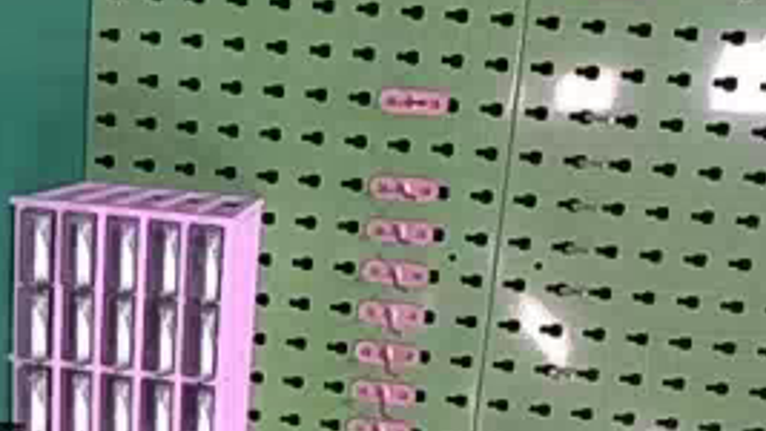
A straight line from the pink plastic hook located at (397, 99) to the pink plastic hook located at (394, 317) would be 10.1 inches long.
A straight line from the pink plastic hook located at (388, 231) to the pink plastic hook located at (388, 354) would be 5.9 inches long.
